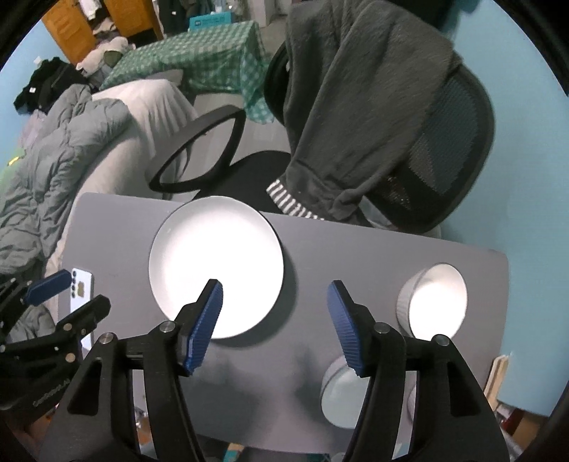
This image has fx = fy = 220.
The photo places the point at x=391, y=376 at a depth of 5.2 centimeters.
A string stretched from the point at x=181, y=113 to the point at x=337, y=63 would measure 96.8 centimeters.
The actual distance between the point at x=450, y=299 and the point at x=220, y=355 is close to 33.4 centimeters.
